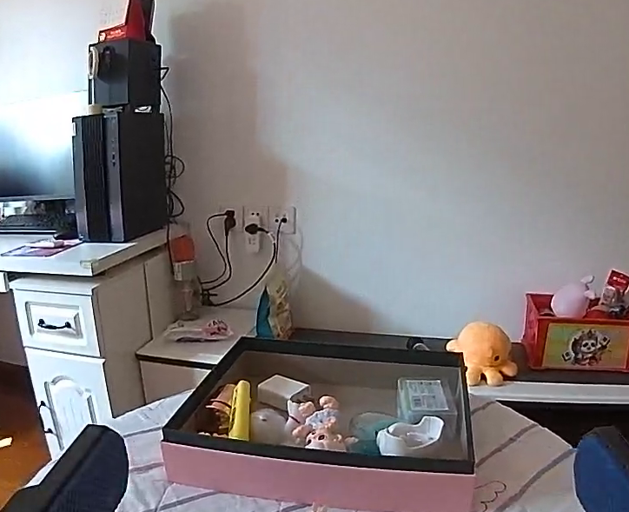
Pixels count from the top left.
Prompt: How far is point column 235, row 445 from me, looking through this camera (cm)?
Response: Close to 44.4 centimetres.

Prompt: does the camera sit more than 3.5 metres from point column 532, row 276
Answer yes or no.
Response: No.

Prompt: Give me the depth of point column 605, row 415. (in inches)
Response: It's about 48.3 inches away.

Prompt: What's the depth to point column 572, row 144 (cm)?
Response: The camera is 144.8 centimetres from point column 572, row 144.

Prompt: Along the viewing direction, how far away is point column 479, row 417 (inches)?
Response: Around 22.6 inches.

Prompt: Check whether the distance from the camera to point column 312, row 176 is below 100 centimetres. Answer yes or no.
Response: No.

